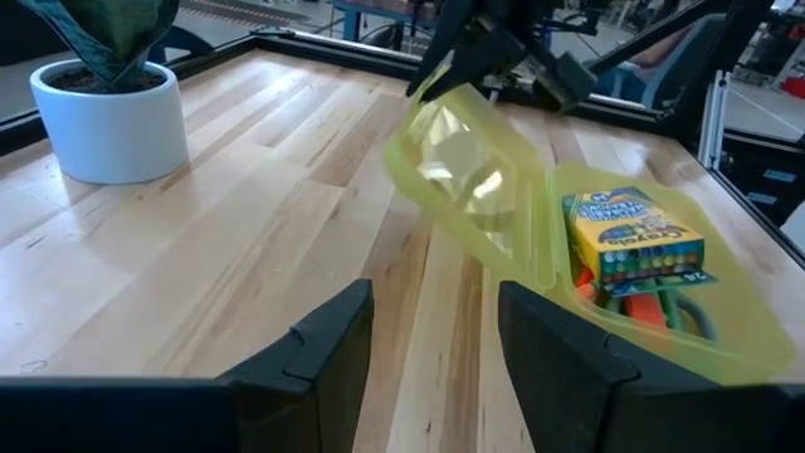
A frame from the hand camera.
If a person nudged the small potted spiky plant into line with the gripper, toward which side of the image would they nudge it?
right
is the white pot near [116, 132] to the right of the robot's gripper? (Y/N)
N
In the direction the gripper is pointing, would moving 0.1 metres leave the fingertips short of the white pot near [116, 132]? (Y/N)
Y
Which vertical image direction gets the gripper out of the way of the white pot near [116, 132]?
down
